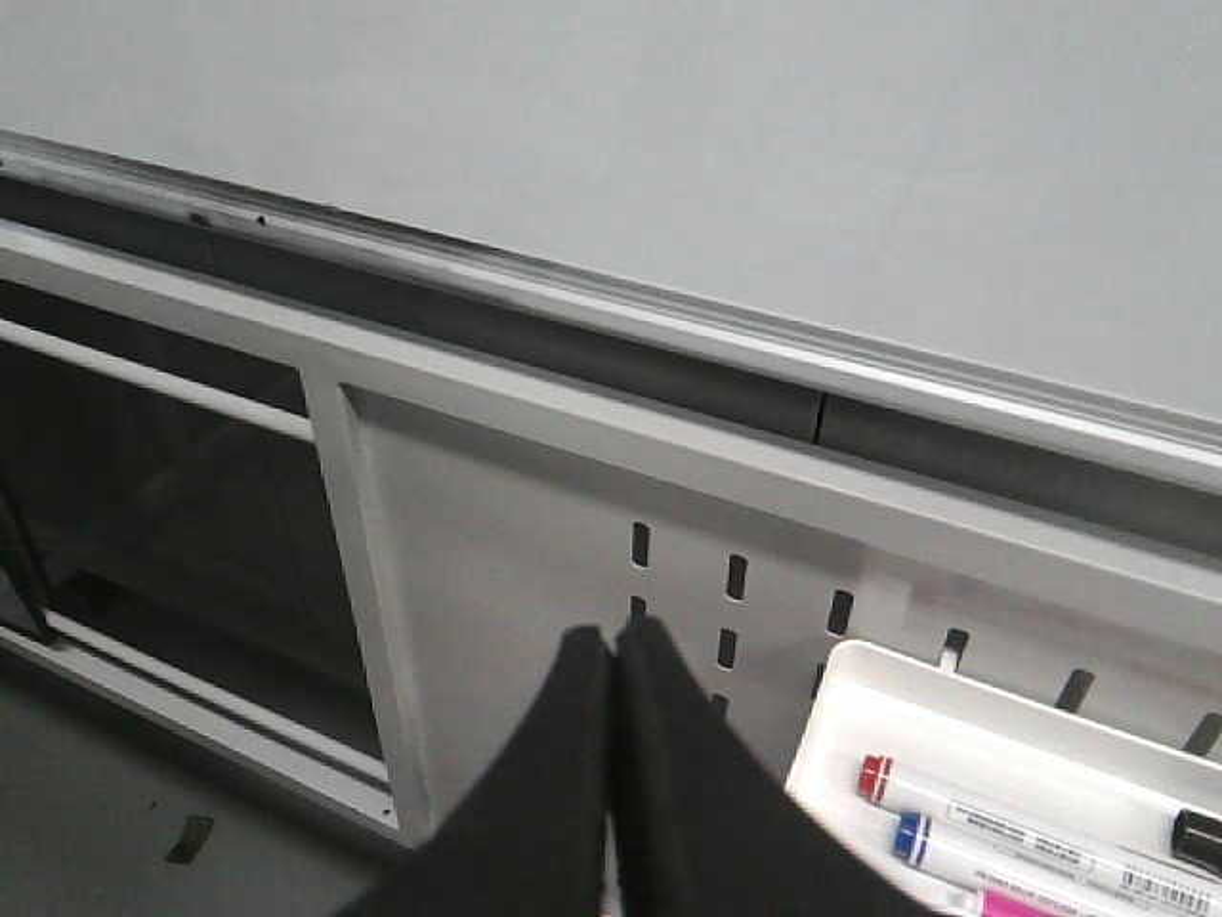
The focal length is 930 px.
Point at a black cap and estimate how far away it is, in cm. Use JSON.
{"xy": [1186, 839], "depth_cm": 30.5}
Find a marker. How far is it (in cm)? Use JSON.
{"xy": [1142, 879], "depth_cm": 29.5}
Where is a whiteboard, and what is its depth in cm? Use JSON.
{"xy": [978, 182], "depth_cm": 23.4}
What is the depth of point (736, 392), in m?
0.306
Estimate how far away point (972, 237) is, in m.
0.242
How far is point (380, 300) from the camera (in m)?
0.352
